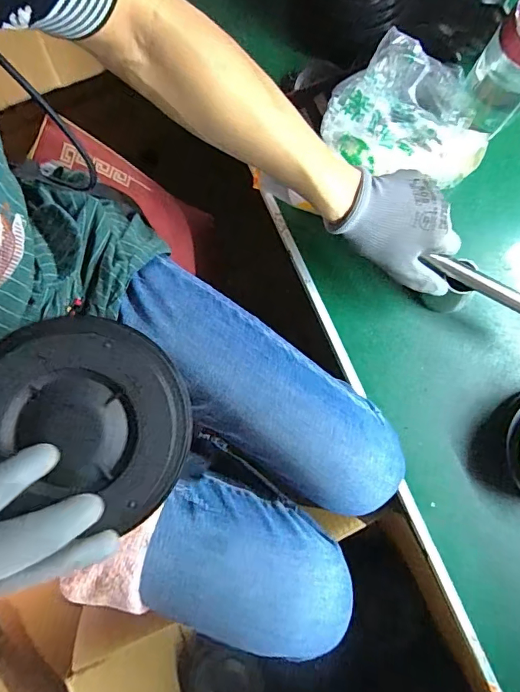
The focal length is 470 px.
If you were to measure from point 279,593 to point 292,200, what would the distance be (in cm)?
37.2

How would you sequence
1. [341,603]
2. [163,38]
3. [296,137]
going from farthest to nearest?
1. [341,603]
2. [296,137]
3. [163,38]

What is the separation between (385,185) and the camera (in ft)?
1.38

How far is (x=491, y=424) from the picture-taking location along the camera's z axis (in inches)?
20.54

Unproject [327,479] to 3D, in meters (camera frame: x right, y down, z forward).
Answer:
(0.057, 0.111, 0.405)

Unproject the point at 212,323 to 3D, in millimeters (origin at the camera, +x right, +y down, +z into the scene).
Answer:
(-45, -22, 447)

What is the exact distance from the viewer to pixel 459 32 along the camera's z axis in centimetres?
51.4

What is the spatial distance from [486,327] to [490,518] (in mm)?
203

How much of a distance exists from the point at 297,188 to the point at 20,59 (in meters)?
0.53

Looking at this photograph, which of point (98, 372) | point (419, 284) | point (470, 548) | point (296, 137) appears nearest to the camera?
point (98, 372)

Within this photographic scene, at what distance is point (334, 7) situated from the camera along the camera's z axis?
0.50 m

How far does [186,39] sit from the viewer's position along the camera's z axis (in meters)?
0.29

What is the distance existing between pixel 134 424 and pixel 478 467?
0.40m

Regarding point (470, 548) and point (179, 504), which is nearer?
point (179, 504)

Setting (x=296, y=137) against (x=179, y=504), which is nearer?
(x=296, y=137)

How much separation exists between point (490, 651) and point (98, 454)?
470 millimetres

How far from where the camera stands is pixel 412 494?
0.51 meters

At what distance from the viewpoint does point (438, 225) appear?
0.41 m

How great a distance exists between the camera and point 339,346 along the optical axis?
1.718 ft

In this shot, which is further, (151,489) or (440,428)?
(440,428)

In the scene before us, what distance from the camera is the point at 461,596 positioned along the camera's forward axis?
0.51 metres

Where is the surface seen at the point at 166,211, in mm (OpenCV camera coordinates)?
(-132, -190, 646)

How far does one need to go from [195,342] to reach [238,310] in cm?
5.8
